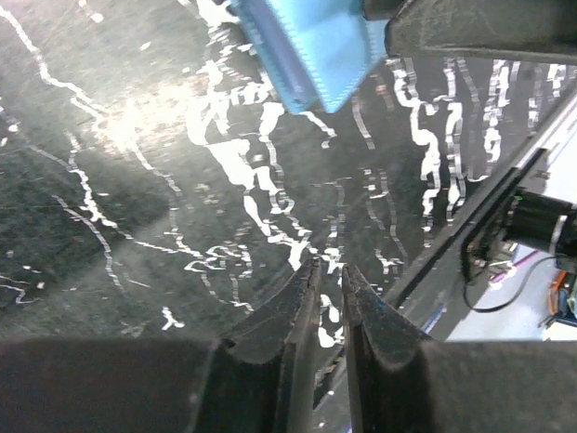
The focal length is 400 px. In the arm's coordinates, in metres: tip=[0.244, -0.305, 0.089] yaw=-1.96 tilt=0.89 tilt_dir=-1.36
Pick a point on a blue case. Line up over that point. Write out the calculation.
Blue case: pixel (314, 37)
Going straight down, the gripper lands at: (218, 210)
Offset right in the image ≈ 0.042 m
Offset up in the image ≈ 0.079 m
Image right, in the arm's axes = (cos(yaw), sin(yaw)) = (cos(-1.96), sin(-1.96)) = (-0.379, -0.925)
Image up, in the arm's axes = (-sin(yaw), cos(yaw)) = (0.925, -0.379)
Move = offset right × image right + offset up × image up = 0.042 × (-0.379, -0.925) + 0.079 × (0.925, -0.379) = (0.057, -0.069) m
Goal = tip + move = (0.244, -0.305) + (0.057, -0.069) = (0.301, -0.374) m
Length of the move = √(0.057² + (-0.069)²) = 0.089 m
Already lined up (within 0.02 m)? 0.089 ≥ 0.02, so no
